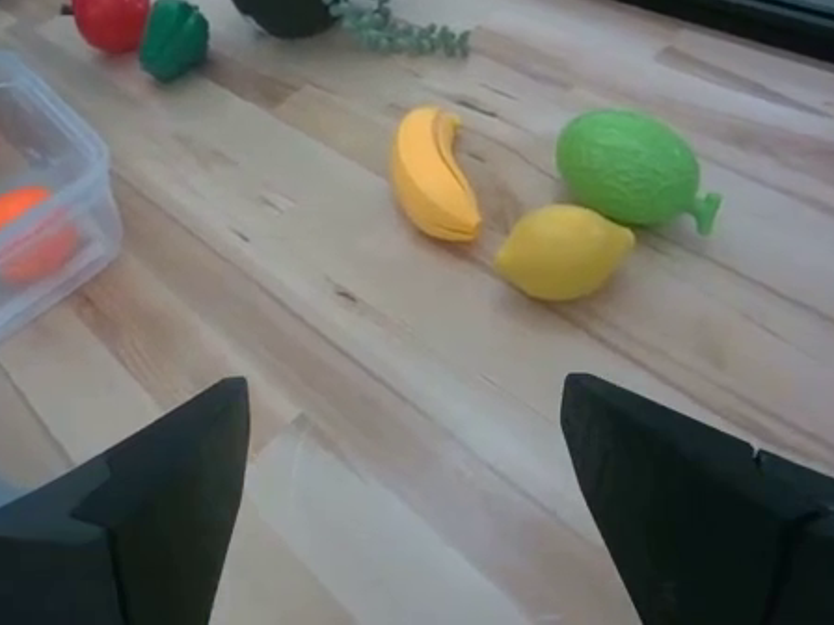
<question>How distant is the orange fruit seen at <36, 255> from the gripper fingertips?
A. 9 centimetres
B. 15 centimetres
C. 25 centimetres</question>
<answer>C. 25 centimetres</answer>
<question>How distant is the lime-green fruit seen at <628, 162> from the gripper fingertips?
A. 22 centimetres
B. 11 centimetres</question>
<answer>A. 22 centimetres</answer>
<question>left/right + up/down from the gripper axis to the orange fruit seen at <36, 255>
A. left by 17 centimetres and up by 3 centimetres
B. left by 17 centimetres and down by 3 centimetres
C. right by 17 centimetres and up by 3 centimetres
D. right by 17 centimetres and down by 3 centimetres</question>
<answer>B. left by 17 centimetres and down by 3 centimetres</answer>
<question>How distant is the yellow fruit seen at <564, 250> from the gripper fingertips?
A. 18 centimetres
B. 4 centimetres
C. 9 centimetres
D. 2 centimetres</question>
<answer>A. 18 centimetres</answer>
